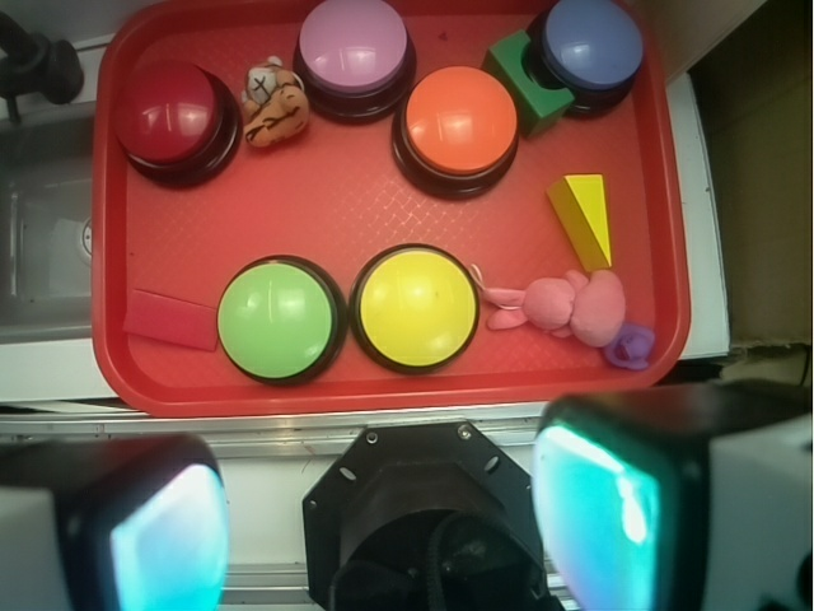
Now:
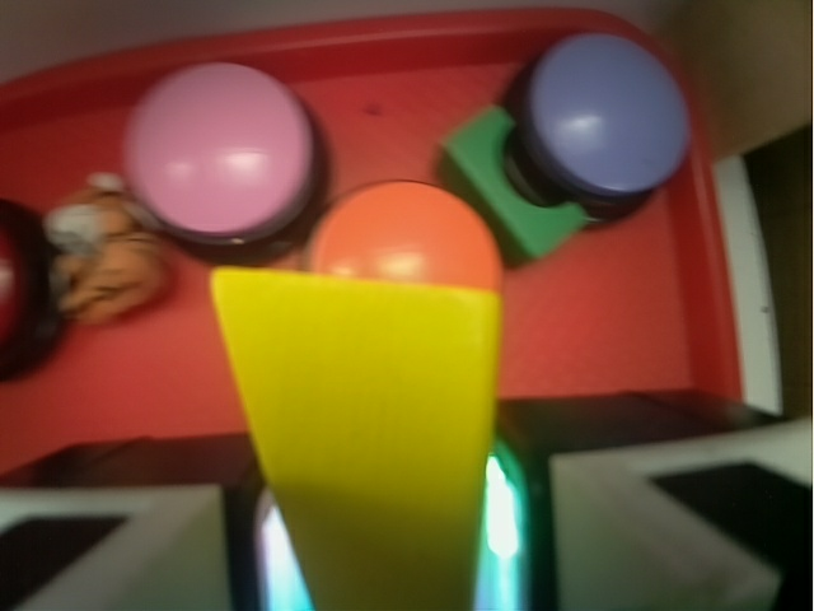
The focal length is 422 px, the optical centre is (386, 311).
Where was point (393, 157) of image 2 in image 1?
[454, 65]
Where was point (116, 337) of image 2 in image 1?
[263, 164]
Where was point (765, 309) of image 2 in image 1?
[707, 189]
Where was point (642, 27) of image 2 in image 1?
out of view
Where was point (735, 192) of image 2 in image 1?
[689, 110]
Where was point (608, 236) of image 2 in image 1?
[594, 126]
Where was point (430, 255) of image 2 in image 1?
[477, 108]
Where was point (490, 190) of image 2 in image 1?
[515, 76]
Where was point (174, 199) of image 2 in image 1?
[324, 66]
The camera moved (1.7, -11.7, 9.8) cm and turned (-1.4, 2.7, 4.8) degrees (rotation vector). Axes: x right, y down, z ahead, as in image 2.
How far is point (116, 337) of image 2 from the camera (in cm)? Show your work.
Match in image 1: (263, 164)
Lens distortion: too large to triangulate
Depth by eye ≈ 19.3 cm
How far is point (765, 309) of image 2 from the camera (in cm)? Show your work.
Match in image 1: (707, 189)
Lens distortion: too large to triangulate
Depth by eye ≈ 21.2 cm
